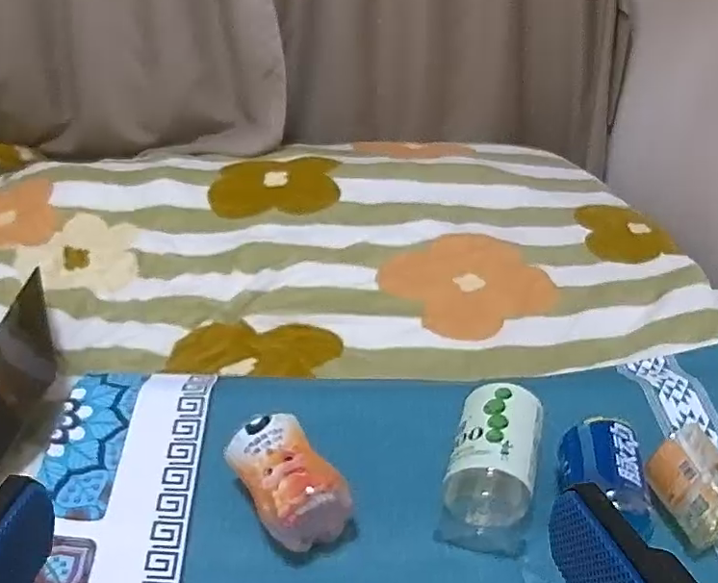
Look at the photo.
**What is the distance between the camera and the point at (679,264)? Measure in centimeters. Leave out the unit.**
97.0

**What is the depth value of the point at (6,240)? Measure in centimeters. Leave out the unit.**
102.3

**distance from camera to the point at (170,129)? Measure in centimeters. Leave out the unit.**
136.5

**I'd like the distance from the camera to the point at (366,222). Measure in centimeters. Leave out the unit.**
107.9

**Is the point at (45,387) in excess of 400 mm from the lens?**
Yes

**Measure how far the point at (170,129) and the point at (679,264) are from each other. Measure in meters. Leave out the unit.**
1.164

